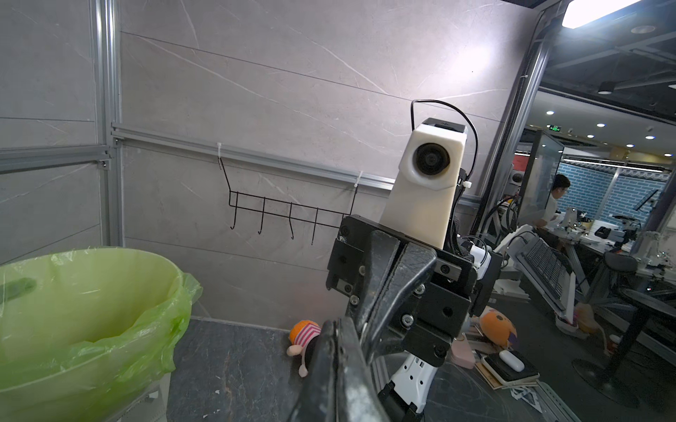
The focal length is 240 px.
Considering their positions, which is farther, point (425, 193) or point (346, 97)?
point (346, 97)

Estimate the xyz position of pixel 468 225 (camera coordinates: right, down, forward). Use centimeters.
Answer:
(39.5, 6.6, 71.3)

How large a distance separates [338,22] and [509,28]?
43.0 cm

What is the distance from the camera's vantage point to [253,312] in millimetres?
775

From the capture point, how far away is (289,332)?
2.235ft

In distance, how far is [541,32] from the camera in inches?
22.40

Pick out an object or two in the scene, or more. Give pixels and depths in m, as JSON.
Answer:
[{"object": "plush toy", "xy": [305, 334], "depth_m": 0.654}, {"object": "black hook rack", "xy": [290, 215], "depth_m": 0.695}]

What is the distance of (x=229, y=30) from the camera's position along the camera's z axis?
0.578 metres

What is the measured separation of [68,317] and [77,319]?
0.49 inches

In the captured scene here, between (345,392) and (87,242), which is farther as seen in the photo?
(87,242)

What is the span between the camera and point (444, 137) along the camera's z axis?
0.137 m

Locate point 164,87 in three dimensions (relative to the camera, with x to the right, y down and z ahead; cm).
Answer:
(-44.3, -27.5, 60.6)

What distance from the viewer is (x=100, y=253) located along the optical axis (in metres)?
0.422

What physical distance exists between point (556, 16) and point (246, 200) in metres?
0.869

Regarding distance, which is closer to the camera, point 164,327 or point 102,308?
point 164,327

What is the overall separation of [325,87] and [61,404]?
0.652 m

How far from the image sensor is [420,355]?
0.528 ft

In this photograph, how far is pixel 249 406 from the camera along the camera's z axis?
51.9 cm
